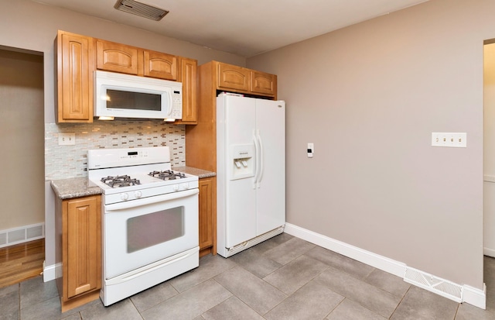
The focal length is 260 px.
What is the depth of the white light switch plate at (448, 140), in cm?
211.9
